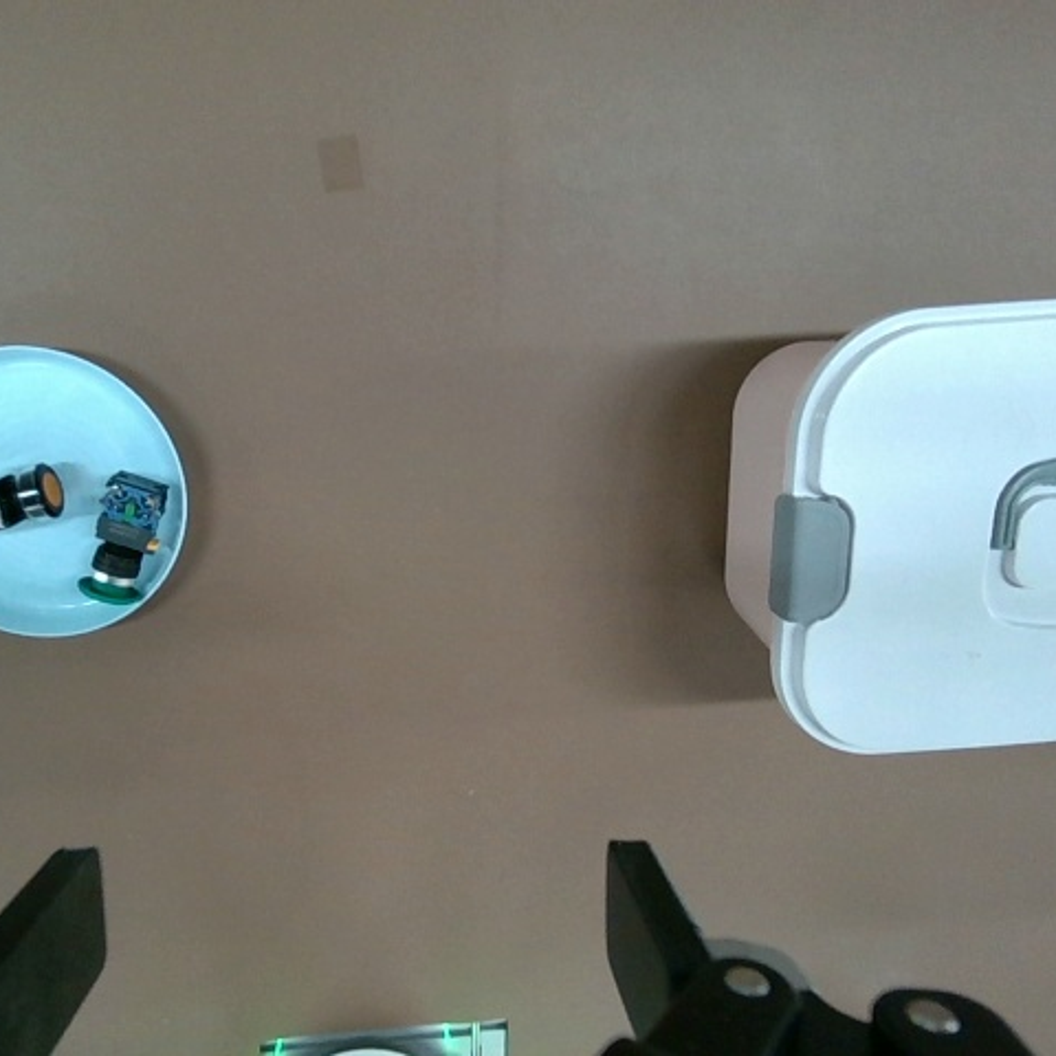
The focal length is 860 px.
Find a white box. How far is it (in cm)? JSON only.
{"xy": [958, 551], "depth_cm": 42.4}
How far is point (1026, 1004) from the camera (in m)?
0.71
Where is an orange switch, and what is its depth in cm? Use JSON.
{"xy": [3, 504], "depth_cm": 51.0}
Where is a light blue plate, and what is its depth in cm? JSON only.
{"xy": [12, 408], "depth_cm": 52.4}
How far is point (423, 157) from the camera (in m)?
0.50
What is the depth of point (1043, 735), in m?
0.46
